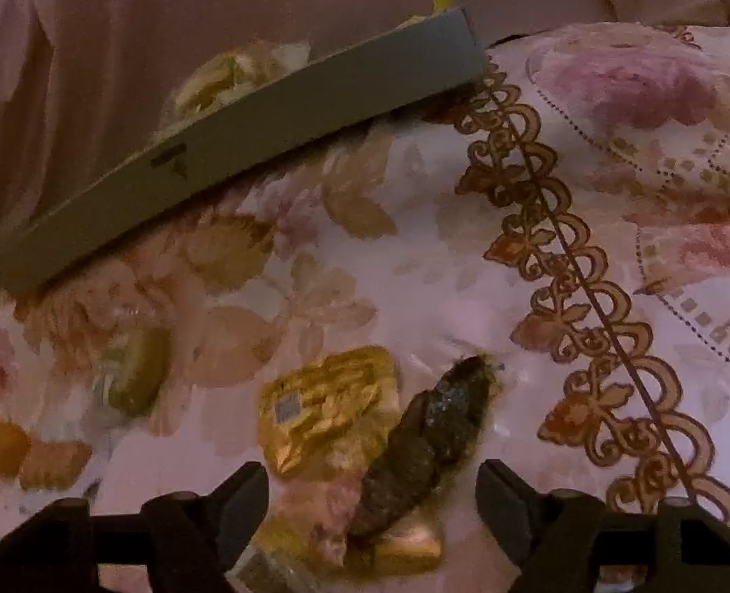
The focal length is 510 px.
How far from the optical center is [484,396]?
0.174m

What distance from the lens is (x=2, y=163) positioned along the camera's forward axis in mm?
418

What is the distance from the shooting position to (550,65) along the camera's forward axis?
238 mm

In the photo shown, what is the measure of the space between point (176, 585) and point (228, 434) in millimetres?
163

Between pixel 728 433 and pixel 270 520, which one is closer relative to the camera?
pixel 728 433

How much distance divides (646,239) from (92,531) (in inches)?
8.79

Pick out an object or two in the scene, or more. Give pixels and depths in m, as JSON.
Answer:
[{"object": "dark snack packet", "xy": [424, 442], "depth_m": 0.155}]

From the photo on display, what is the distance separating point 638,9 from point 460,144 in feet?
1.345

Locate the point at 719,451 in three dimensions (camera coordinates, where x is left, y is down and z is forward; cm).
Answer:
(-10.4, 4.2, 11.8)

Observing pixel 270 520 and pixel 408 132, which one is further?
pixel 408 132

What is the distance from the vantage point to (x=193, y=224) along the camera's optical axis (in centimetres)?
27.6

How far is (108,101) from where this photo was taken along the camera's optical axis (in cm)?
50.5

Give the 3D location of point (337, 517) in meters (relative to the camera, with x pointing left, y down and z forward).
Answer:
(0.009, 0.069, 0.150)

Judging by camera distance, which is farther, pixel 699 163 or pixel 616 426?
pixel 699 163

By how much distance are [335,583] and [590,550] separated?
97 millimetres

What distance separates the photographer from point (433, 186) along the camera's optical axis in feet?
0.795

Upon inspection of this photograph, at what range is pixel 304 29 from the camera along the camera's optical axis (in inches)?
18.49

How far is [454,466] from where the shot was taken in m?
0.156
